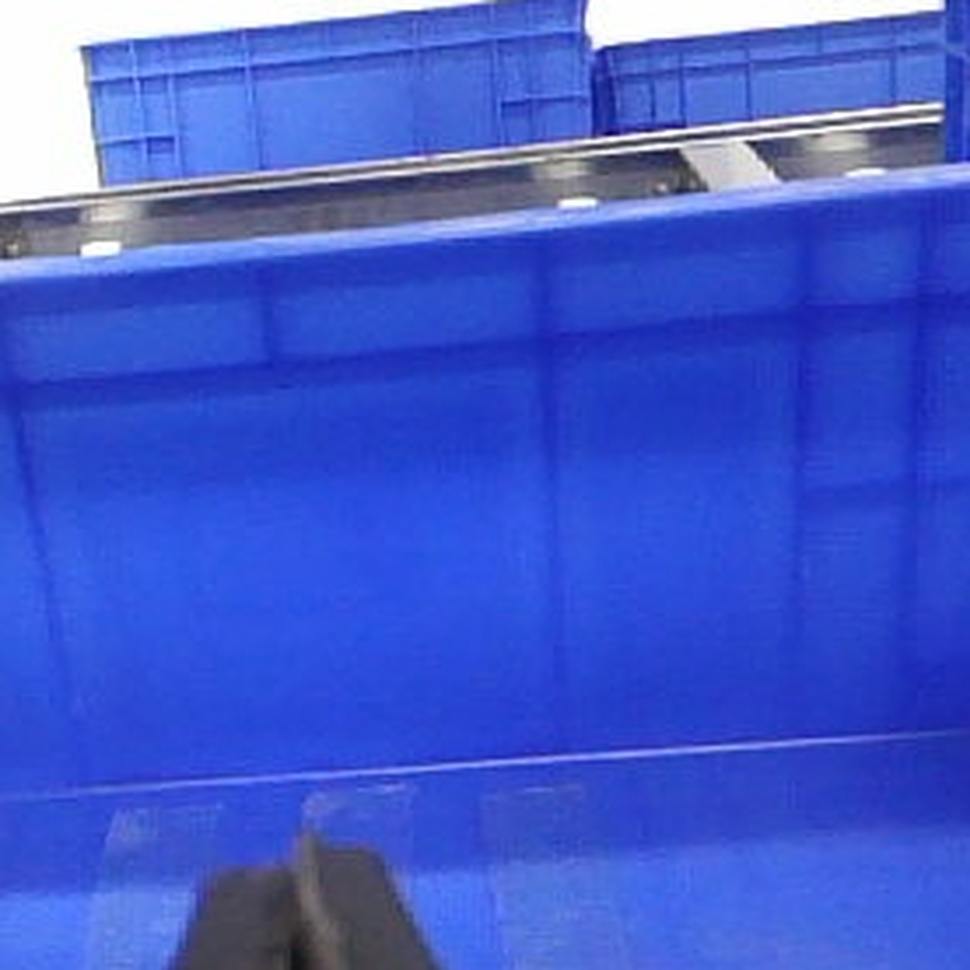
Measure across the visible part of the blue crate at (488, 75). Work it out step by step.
Physical size ≈ 43.1 cm
Edges: (92, 117), (590, 64)
Size in the image = √((590 - 92)² + (117 - 64)²) = 501 px
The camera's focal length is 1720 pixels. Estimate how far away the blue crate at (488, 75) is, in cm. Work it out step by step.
Depth = focal length · physical size / size in the image = 1720 · 43.1 / 501 = 148.0 cm
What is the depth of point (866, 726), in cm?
48.3
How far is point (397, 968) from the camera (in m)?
0.10
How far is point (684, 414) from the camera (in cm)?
44.5
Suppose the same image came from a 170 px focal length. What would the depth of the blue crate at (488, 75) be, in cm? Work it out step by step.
Depth = focal length · physical size / size in the image = 170 · 43.1 / 501 = 14.6 cm
